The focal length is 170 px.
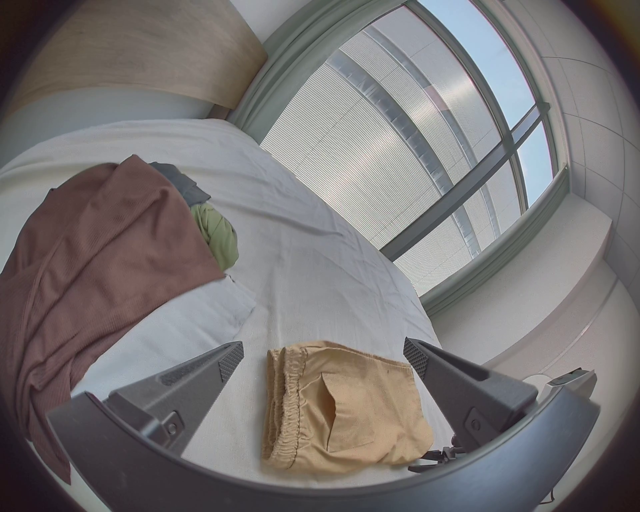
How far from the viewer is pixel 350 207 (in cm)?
128.2

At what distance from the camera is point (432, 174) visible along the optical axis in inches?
44.69

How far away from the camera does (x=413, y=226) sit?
54.32 inches

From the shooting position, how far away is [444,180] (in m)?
1.162

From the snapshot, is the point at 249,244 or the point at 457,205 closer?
the point at 249,244

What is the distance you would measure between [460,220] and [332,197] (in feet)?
3.806

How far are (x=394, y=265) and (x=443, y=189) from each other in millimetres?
785

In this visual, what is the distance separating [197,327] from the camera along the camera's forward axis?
16.2 centimetres

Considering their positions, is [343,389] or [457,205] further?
[457,205]

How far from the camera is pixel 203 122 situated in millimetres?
557

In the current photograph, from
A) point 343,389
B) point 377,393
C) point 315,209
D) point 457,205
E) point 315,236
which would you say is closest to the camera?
point 343,389

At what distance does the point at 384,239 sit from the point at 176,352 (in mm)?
1532

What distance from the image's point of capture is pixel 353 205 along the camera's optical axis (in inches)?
50.16

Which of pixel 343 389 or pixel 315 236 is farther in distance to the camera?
pixel 315 236

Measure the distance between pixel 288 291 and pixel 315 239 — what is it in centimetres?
28.7

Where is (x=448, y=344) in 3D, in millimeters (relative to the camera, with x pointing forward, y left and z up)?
(1466, -1375, -942)

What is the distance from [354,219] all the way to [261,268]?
1124 millimetres

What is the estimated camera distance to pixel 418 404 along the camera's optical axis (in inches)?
14.49

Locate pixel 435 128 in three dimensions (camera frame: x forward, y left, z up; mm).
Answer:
(933, -844, 939)

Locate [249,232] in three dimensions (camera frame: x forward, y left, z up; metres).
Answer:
(0.378, 0.163, 0.056)

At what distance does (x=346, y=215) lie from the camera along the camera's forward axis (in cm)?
131.7

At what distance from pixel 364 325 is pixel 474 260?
169.8 cm

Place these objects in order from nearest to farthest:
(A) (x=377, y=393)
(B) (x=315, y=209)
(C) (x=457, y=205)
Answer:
(A) (x=377, y=393) → (B) (x=315, y=209) → (C) (x=457, y=205)
